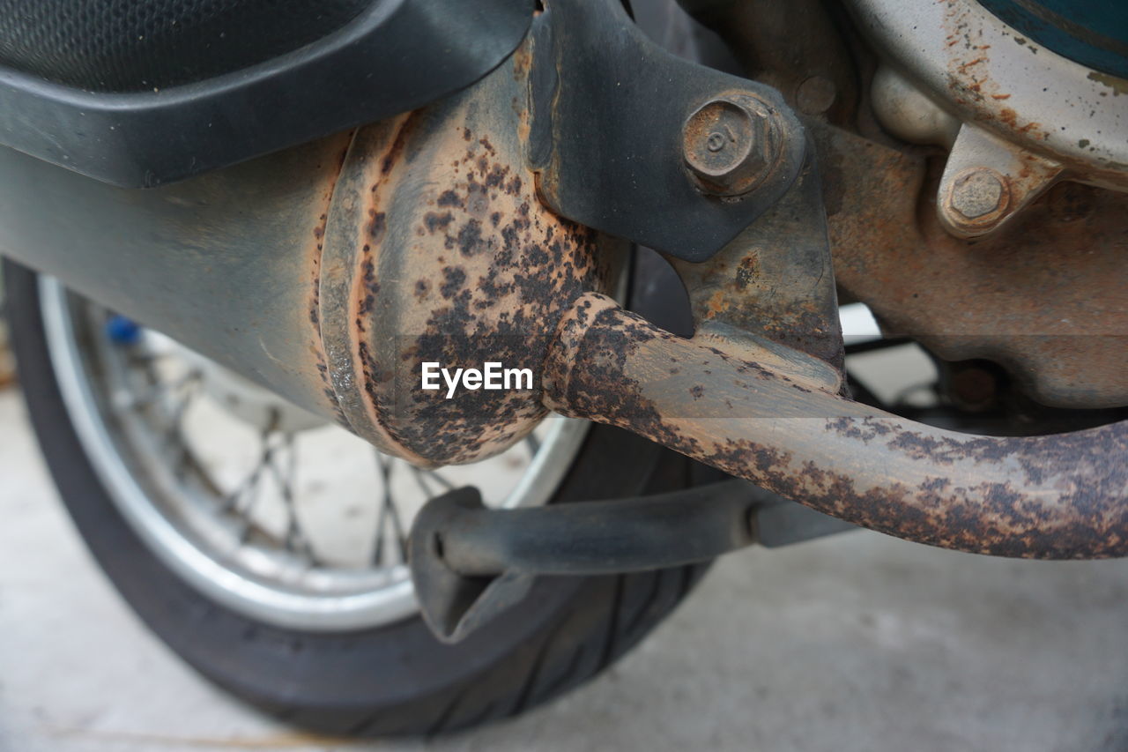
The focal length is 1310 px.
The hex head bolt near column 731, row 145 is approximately 2.2 centimetres in width.
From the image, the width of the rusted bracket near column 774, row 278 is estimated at 4.0 centimetres.
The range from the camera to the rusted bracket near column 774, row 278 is 31.7 centimetres.
